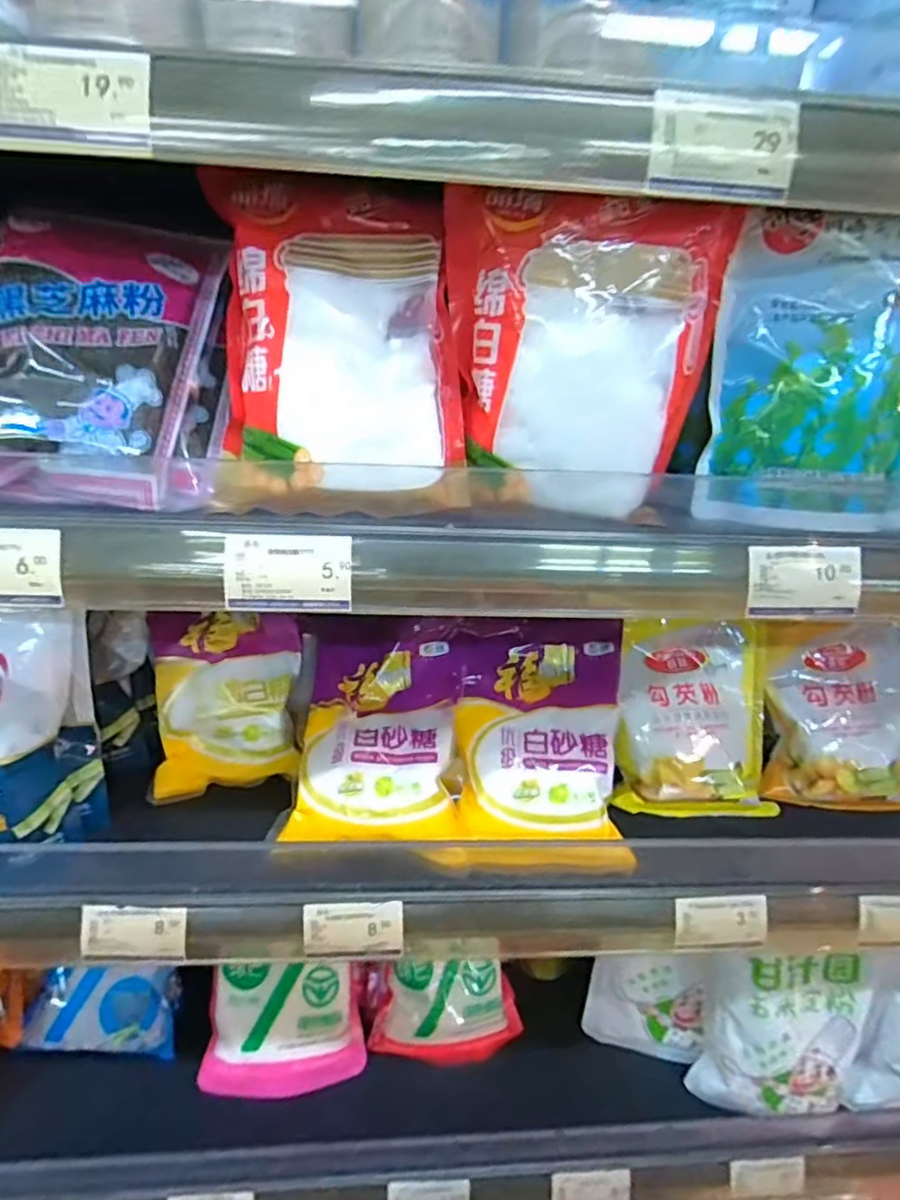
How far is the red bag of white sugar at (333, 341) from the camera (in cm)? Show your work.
Endpoints: (333, 178), (333, 513)
Real size: about 18.0 cm
Apparent size = 513 - 178 = 335 px
Focal length: about 600 px
Depth = focal length * real size / apparent size = 600 * 18.0 / 335 = 32.2 cm
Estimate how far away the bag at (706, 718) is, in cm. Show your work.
Endpoints: (687, 620), (688, 818)
Real size: about 16.7 cm
Apparent size = sqrt((688 - 687)^2 + (818 - 620)^2) = 198 px
Depth = focal length * real size / apparent size = 600 * 16.7 / 198 = 50.6 cm
